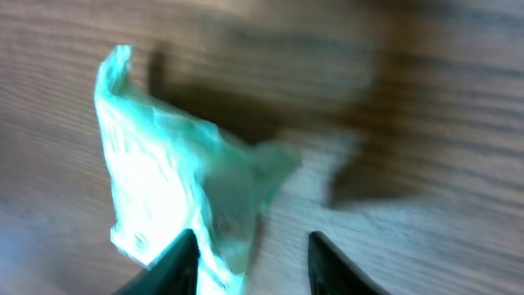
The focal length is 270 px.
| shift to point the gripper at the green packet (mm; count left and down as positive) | [+22, -22] |
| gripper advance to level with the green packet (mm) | 7 |
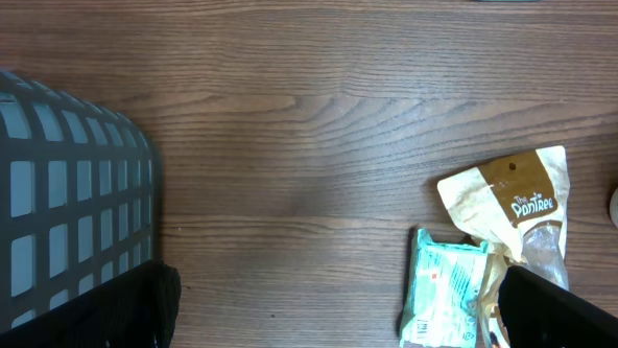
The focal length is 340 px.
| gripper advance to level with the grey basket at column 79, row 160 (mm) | 106 |
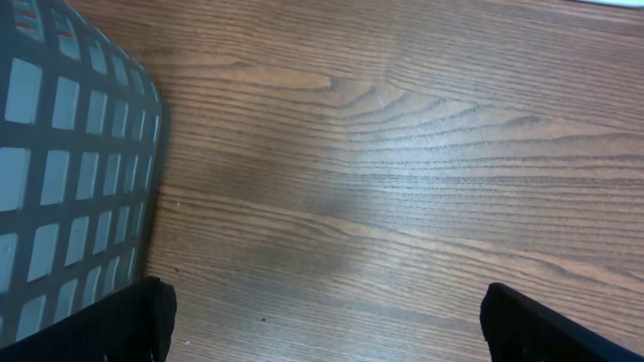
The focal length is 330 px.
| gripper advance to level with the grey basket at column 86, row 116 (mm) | 94 |
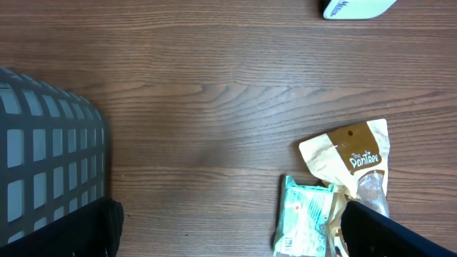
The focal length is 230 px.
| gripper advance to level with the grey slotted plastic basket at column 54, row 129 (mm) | 104 |
